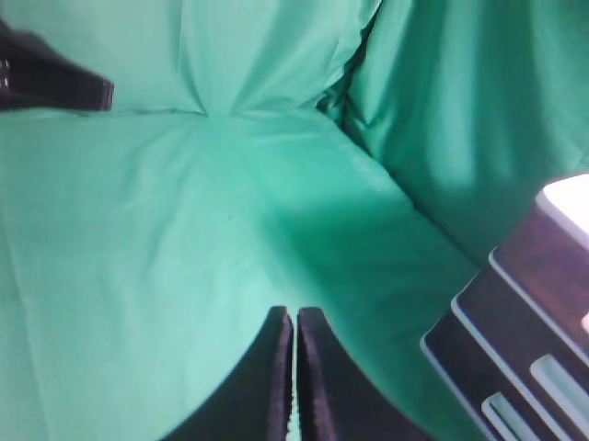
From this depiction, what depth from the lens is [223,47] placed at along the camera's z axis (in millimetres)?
863

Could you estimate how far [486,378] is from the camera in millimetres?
570

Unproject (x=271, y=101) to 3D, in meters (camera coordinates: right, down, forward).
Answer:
(-0.059, -0.235, 1.036)

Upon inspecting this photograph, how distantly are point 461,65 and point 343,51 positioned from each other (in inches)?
10.32

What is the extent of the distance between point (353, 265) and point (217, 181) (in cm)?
29.0

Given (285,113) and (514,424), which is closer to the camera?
(514,424)

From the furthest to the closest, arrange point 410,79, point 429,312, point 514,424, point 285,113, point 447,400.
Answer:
point 285,113 → point 410,79 → point 429,312 → point 447,400 → point 514,424

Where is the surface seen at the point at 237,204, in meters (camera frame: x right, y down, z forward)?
(-0.103, 0.001, 0.794)

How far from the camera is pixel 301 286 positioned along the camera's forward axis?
0.688 metres

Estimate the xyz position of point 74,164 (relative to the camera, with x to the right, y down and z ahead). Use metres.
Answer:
(-0.374, -0.066, 0.764)

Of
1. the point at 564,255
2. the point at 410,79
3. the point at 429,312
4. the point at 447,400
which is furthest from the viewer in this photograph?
the point at 410,79

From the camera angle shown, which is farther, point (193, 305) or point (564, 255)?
point (193, 305)

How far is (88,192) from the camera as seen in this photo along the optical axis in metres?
0.723

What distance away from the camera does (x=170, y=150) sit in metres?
0.863

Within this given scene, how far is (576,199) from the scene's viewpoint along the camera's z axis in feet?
1.598

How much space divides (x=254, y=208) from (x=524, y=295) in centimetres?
44.9

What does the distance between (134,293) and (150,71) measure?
1.447ft

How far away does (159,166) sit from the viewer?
2.678ft

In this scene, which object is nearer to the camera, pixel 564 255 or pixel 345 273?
pixel 564 255

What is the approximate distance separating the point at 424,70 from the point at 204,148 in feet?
1.507

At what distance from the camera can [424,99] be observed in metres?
0.897

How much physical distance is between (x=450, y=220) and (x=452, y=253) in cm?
7.1

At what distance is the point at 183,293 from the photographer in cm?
62.3
